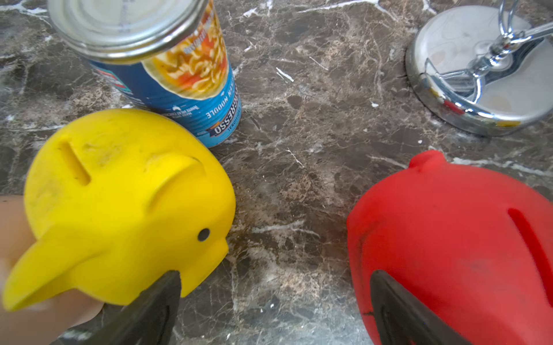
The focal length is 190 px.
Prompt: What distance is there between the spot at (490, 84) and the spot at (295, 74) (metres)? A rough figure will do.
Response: 0.19 m

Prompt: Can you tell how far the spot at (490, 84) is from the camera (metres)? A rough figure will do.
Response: 0.19 m

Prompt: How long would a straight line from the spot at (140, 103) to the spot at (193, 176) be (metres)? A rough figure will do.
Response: 0.08 m

